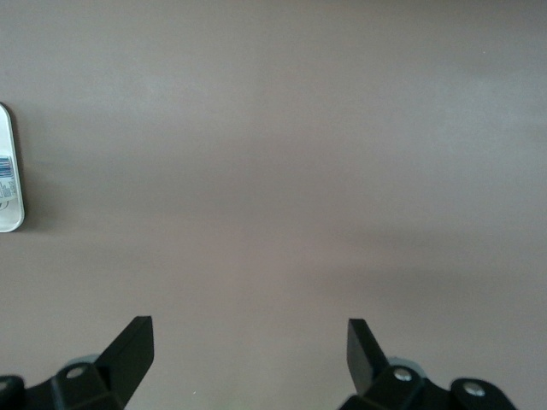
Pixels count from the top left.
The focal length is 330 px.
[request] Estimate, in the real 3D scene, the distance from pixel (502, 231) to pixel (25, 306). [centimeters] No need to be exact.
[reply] Approximately 85 centimeters.
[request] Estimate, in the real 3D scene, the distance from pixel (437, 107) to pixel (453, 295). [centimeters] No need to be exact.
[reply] Approximately 33 centimeters.
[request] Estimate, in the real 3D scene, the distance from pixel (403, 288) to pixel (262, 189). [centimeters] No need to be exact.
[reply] Approximately 30 centimeters.
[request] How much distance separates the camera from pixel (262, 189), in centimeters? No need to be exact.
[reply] It's about 55 centimeters away.
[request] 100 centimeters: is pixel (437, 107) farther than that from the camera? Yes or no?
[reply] no
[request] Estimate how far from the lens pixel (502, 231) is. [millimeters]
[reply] I'd say 563 millimeters.
